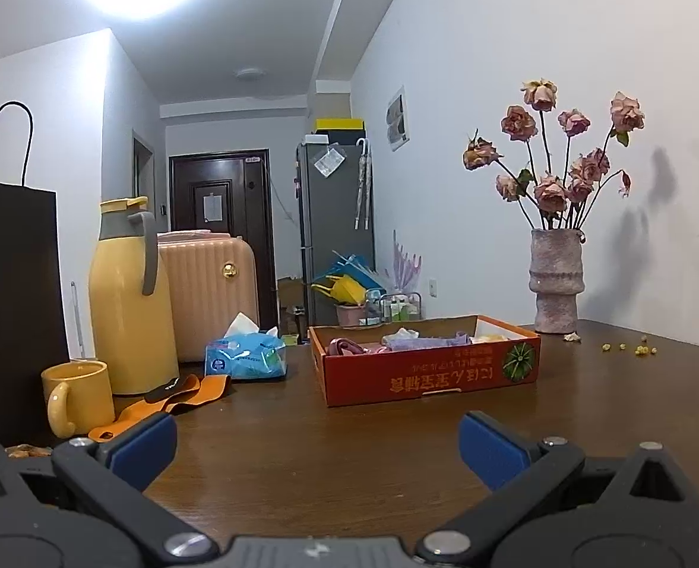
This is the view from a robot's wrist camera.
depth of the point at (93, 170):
263.4 cm
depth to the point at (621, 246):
97.3 cm
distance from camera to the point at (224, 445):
45.4 cm
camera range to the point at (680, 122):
71.6 cm
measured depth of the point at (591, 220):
108.2 cm
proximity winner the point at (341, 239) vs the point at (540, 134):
The point at (540, 134)
